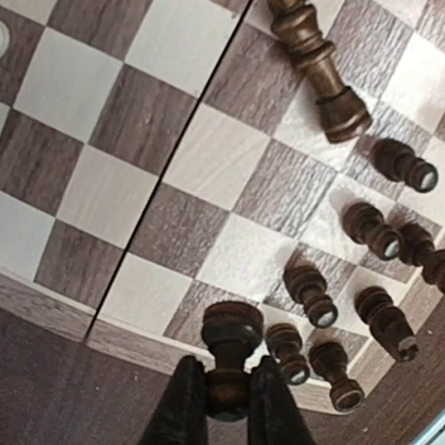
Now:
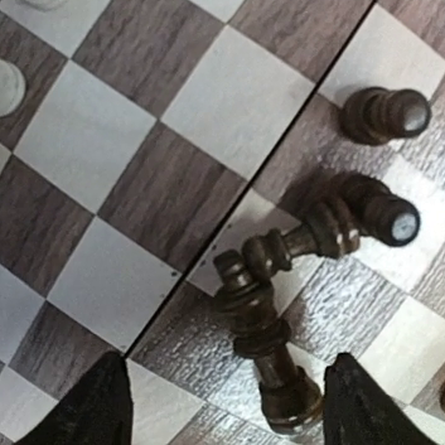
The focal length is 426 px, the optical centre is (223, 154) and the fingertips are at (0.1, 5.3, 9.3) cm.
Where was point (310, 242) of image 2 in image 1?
out of view
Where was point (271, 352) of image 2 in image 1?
[323, 63]
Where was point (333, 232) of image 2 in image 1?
out of view
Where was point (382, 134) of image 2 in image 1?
out of view
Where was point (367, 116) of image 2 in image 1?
out of view
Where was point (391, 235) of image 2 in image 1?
out of view
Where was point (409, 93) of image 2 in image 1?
out of view
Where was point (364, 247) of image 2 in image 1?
out of view
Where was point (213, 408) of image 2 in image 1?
[278, 144]
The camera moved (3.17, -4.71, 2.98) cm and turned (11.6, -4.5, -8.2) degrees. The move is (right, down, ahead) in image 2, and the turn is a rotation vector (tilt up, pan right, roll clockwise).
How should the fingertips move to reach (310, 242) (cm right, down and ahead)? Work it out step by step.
Same point in image 1: out of view, so can't triangulate
Depth by eye ≈ 9.8 cm
Right of the camera = (x - centre x) * depth / focal length = (310 - 223) * 9.8 / 426 = 2.0 cm
Down from the camera = (y - centre y) * depth / focal length = (242 - 154) * 9.8 / 426 = 2.0 cm
From the fingertips = (right, down, depth) - fingertips = (2.0, 2.0, 9.8) - (0.1, 5.3, 9.3) = (1.9, -3.3, 0.5) cm
Between the fingers? no
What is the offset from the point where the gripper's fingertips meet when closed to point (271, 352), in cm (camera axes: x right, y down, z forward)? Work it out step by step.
Same point in image 1: (323, 63)
Lens distortion: too large to triangulate
Depth by eye ≈ 10.0 cm
Right of the camera ≈ 1.2 cm
Down from the camera ≈ 5.0 cm
From the fingertips = (right, down, depth) - fingertips = (1.2, 5.0, 10.0) - (0.1, 5.3, 9.3) = (1.1, -0.3, 0.7) cm
Between the fingers? maybe
